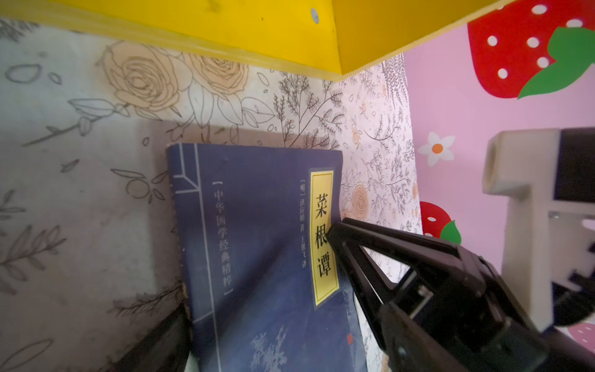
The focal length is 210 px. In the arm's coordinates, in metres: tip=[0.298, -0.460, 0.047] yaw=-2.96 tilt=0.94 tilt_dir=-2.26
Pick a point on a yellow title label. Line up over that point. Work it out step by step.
Yellow title label: at (322, 248)
Where the gripper would land: (255, 301)
Offset right in the image ≈ 0.062 m
Offset up in the image ≈ 0.019 m
Image right, in the arm's axes = (cos(yaw), sin(yaw)) = (cos(-2.96), sin(-2.96)) = (-0.984, -0.181)
Image up, in the arm's axes = (-sin(yaw), cos(yaw)) = (0.181, -0.984)
Move = offset right · image right + offset up · image up = 0.062 · (-0.984, -0.181) + 0.019 · (0.181, -0.984) = (-0.058, -0.030) m
Goal = tip + move = (0.298, -0.460) + (-0.058, -0.030) = (0.240, -0.490) m
Distance to move = √((-0.058)² + (-0.030)²) = 0.065 m
Already lined up (within 0.02 m)? 0.065 ≥ 0.02, so no
